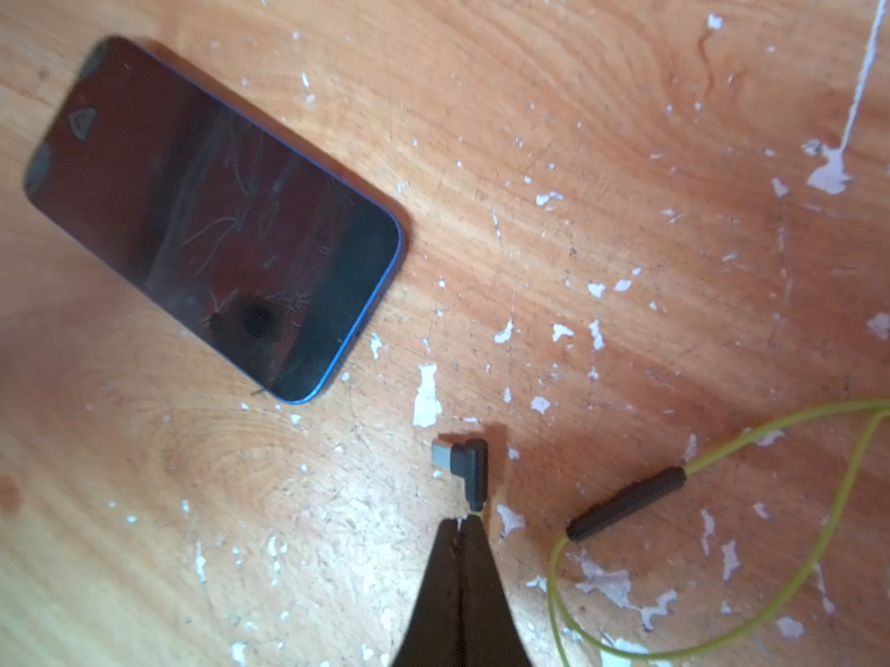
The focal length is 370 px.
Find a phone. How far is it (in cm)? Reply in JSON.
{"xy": [237, 232], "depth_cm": 13.8}
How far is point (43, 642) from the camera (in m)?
0.141
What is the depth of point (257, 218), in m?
0.137
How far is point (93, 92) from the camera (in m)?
0.153
